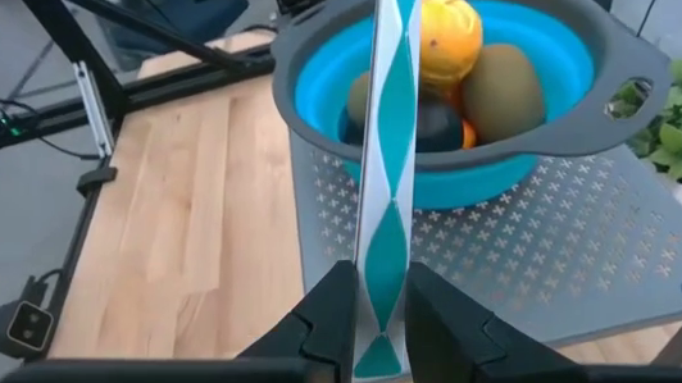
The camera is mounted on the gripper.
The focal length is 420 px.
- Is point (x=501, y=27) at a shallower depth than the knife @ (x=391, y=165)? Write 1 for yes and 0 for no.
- 0
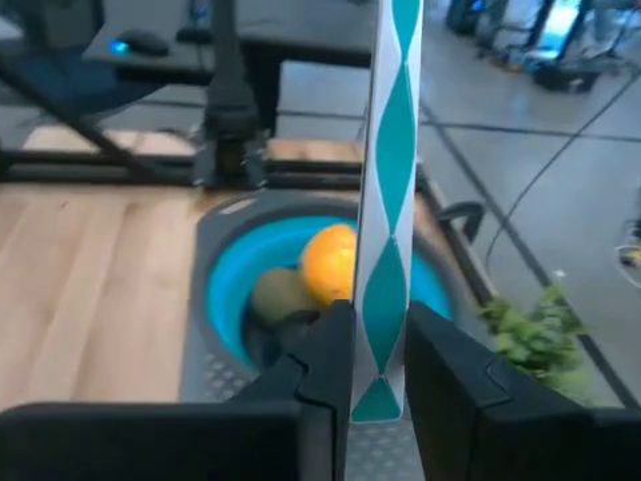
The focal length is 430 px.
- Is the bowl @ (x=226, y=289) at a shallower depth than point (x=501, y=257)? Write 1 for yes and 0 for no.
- 1
